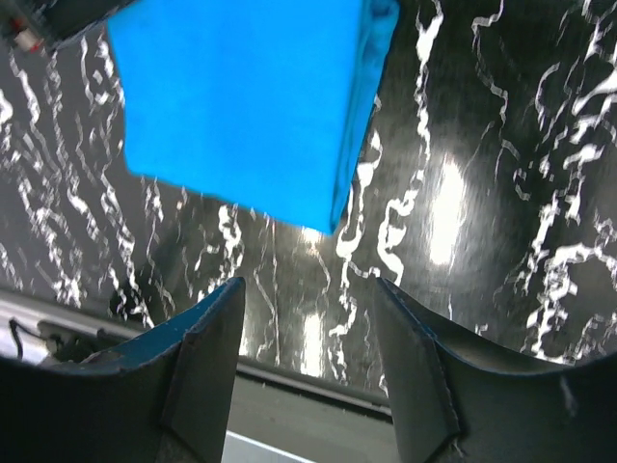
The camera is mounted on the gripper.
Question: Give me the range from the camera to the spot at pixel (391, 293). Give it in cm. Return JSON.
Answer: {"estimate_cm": 12.2}

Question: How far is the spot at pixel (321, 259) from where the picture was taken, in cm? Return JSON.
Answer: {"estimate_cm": 37.8}

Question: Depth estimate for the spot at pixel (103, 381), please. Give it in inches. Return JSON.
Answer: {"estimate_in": 2.0}

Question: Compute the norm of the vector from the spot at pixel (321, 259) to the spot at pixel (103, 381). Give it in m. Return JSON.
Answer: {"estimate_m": 0.330}

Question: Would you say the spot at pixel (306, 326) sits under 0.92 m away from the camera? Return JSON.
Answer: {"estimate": true}

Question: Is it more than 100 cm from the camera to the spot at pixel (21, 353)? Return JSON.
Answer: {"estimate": false}

